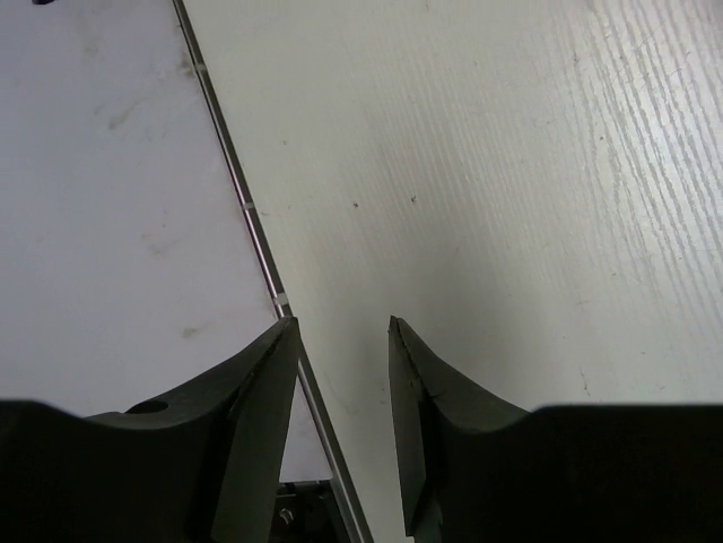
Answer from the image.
In this picture, how far from the camera is the thin metal strip at 253,225?
=> Approximately 11.4 inches.
What's the front-to-back distance from the point at 415,148 to the point at 134,104, relative to the camera?
=> Approximately 2.7 inches.
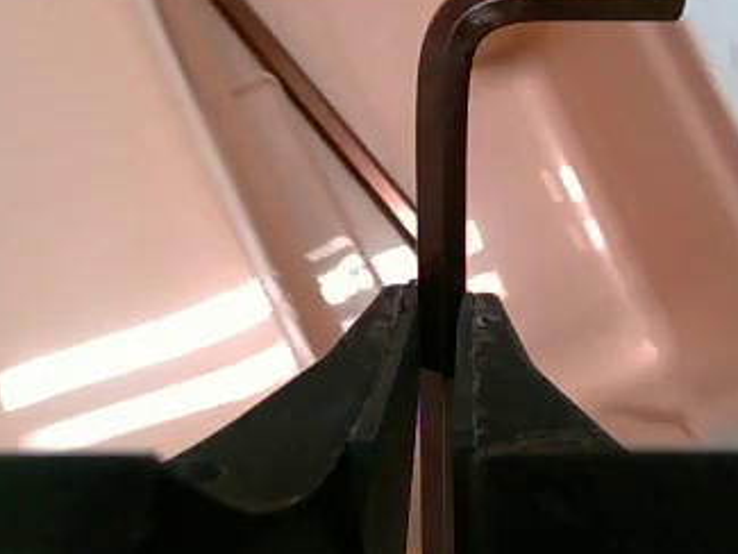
In this picture, how far from the camera is the dark L-shaped hex key at 439,112?
=> Approximately 5.5 inches.
What's the front-to-back distance from the point at 173,250 to the tray at 673,248, relative to the camera?
=> Approximately 3.4 inches.
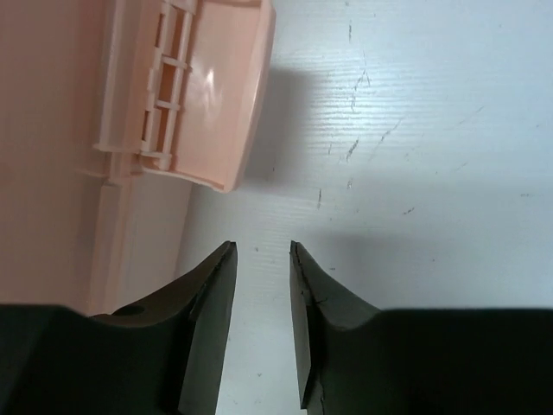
In this picture, how far from the camera is the point at 248,317?
=> Approximately 11.4 inches.
What's the front-to-back distance from the point at 175,284 to the point at 374,35, relative to the camera?
=> Approximately 5.2 inches.
